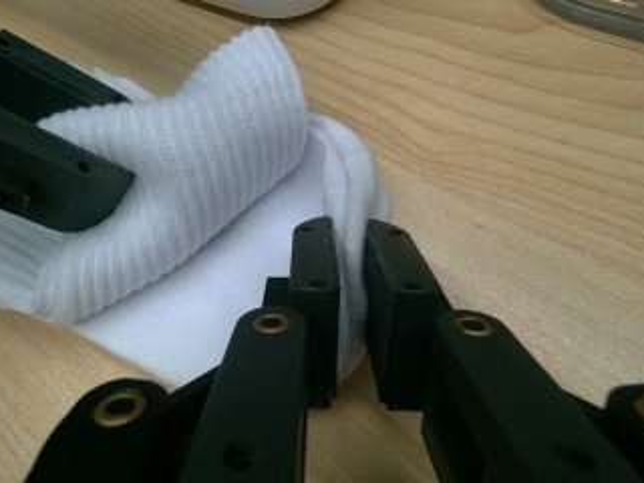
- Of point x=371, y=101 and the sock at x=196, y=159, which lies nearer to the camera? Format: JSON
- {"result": "sock at x=196, y=159"}
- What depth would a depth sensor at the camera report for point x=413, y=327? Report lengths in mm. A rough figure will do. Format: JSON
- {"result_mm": 74}
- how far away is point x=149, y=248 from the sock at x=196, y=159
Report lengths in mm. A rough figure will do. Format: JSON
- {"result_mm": 23}
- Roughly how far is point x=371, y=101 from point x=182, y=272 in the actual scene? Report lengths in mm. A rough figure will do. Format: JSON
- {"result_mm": 88}
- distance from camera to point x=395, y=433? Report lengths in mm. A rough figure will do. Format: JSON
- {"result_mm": 101}
